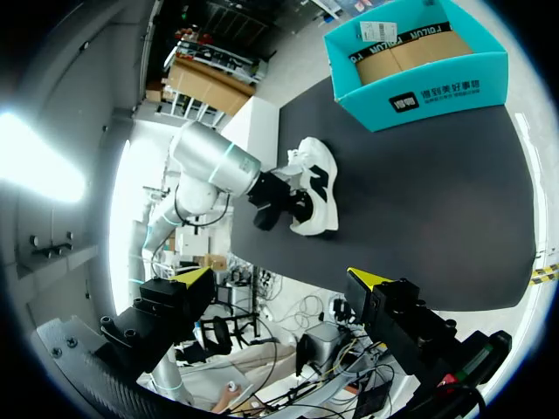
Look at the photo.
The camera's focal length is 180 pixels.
Estimate, in the real 3D scene, the distance from pixel x=423, y=120 to pixel x=319, y=306.
(a) 397 centimeters
(b) 242 centimeters
(c) 652 centimeters
(d) 147 centimeters
d
Depth-wise, which is further back, pixel x=319, y=306 or pixel x=364, y=133?
(a) pixel x=319, y=306
(b) pixel x=364, y=133
a
What's the distance to pixel x=423, y=120 from the camera position?
(a) 145 centimeters
(b) 50 centimeters
(c) 29 centimeters
(d) 85 centimeters
c
Guess how far pixel x=242, y=132 is from the lens.
(a) 411 centimeters
(b) 70 centimeters
(c) 228 centimeters
(d) 127 centimeters
b
What's the distance from my viewpoint to pixel x=362, y=175?
(a) 85 centimeters
(b) 341 centimeters
(c) 42 centimeters
(d) 170 centimeters
c
Depth of pixel x=129, y=153 from the viewer?
(a) 811 centimeters
(b) 544 centimeters
(c) 1210 centimeters
(d) 364 centimeters
d
Is the camera more than 200 centimeters away from pixel x=172, y=248?
(a) Yes
(b) No
a
